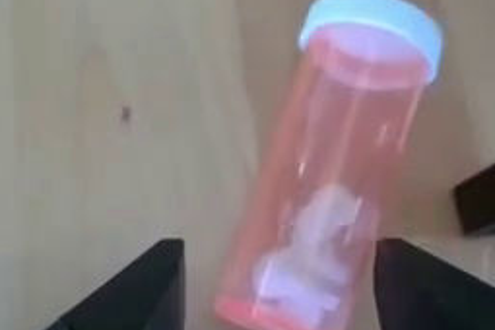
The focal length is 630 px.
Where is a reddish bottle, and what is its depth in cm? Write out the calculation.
Location: (319, 181)
Edge pixels: (271, 144), (391, 188)
Apparent span = √((391 − 271)² + (188 − 144)²) = 128 px
True span ≈ 2.4 cm
Distance = focal length × true span / apparent span = 630 × 2.4 / 128 = 11.8 cm
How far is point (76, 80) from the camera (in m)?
0.12
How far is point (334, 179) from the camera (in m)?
0.11
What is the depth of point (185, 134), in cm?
11.7
